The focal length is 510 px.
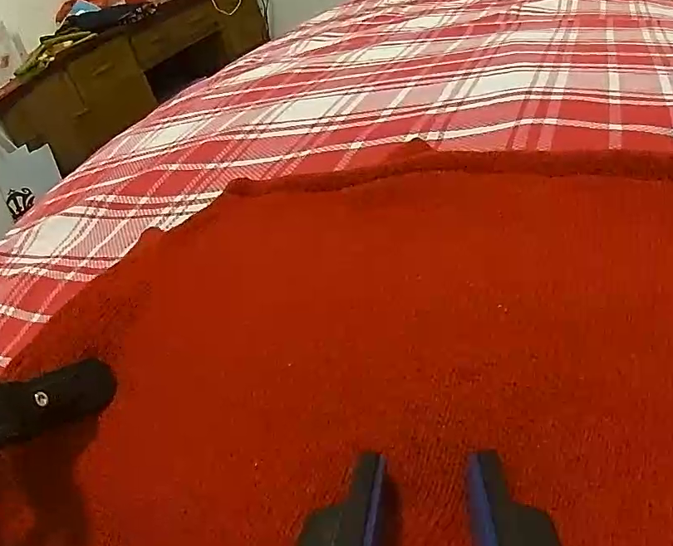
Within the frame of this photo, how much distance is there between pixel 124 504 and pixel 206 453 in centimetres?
3.2

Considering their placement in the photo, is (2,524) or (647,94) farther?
(647,94)

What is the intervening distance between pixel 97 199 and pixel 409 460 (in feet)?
1.206

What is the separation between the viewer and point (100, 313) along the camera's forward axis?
0.220 meters

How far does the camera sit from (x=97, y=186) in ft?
1.475

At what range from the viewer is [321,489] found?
123 millimetres

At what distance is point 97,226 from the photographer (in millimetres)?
373

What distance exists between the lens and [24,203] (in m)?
1.689

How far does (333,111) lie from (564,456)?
13.44 inches

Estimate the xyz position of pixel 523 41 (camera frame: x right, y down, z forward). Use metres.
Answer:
(0.168, -0.229, 0.433)

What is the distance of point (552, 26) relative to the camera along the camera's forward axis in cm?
46.7

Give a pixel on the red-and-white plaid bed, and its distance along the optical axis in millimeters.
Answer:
(584, 46), 384 millimeters

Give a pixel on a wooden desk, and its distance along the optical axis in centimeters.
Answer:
[127, 71], 157.0 centimeters

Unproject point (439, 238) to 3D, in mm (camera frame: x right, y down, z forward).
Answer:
(39, -13, 193)

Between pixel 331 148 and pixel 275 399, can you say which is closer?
pixel 275 399

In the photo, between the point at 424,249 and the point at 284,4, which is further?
the point at 284,4

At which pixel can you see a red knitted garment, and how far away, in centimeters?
[584, 345], 13.1 centimeters

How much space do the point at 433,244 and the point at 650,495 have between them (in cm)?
12.2

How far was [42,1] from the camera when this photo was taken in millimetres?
1705

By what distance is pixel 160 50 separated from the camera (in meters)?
1.706
